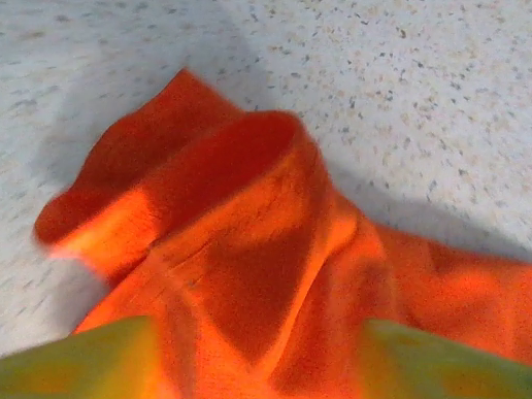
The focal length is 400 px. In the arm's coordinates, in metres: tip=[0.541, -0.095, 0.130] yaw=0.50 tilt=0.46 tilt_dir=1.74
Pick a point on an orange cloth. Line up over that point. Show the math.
Orange cloth: pixel (204, 207)
Where the gripper would land: (227, 264)
Gap right in the picture ≈ -0.009 m
Gap up in the picture ≈ 0.025 m
Picture right, in the arm's axes = (cos(yaw), sin(yaw)) = (cos(0.50), sin(0.50)) = (0.878, 0.479)
Picture up, in the arm's axes = (-sin(yaw), cos(yaw)) = (-0.479, 0.878)
Move = gap right × picture right + gap up × picture up = -0.009 × (0.878, 0.479) + 0.025 × (-0.479, 0.878) = (-0.020, 0.018) m
New position = tip + move = (0.541, -0.095) + (-0.020, 0.018) = (0.521, -0.077) m
Distance to move = √((-0.020)² + 0.018²) = 0.027 m
Lined up before moving (within 0.02 m)? 0.027 ≥ 0.02, so no
